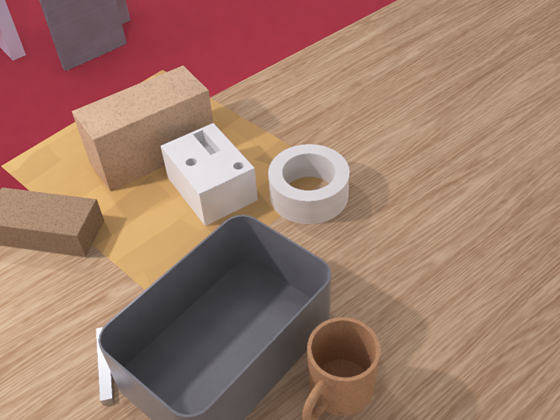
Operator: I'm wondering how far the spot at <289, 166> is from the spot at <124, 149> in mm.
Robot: 242
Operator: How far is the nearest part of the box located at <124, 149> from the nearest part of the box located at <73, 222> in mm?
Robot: 57
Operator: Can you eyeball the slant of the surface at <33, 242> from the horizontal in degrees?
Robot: 90
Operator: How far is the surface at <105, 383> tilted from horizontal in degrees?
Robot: 0
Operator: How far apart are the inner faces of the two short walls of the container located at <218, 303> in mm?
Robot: 239
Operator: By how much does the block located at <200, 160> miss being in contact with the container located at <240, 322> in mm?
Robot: 84
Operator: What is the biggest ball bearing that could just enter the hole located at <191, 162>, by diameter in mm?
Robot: 16
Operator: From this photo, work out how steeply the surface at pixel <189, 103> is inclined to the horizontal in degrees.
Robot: 89
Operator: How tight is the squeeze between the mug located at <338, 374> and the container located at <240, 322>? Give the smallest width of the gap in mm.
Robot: 21
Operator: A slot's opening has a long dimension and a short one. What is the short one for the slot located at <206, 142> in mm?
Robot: 17
